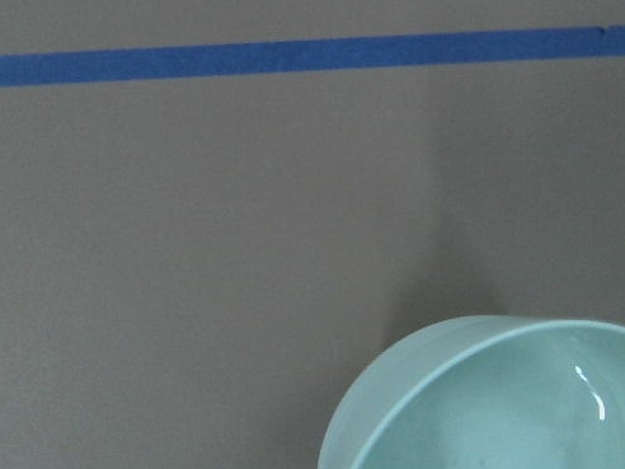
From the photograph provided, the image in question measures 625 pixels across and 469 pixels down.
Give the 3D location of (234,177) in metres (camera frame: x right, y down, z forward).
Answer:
(-0.027, -0.020, 0.200)

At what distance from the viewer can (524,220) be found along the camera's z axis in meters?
0.210

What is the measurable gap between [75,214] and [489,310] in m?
0.149

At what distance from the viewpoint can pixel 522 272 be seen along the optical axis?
0.214 m

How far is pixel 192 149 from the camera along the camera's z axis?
0.647 feet

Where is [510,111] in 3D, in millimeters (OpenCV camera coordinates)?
(67, -42, 203)

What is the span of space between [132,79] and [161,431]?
0.125m

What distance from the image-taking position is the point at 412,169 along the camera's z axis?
0.670 feet

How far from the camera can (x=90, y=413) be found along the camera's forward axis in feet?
0.689

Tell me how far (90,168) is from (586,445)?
195mm

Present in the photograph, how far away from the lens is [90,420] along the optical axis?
0.690 feet

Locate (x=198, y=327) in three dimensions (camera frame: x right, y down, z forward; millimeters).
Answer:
(-40, 33, 208)

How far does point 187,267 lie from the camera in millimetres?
204

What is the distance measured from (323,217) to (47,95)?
10.1 cm

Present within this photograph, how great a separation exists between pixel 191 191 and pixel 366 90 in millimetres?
68

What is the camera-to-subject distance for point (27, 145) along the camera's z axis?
0.193 m

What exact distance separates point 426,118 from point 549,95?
1.67 inches

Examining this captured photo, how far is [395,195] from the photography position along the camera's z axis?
205mm
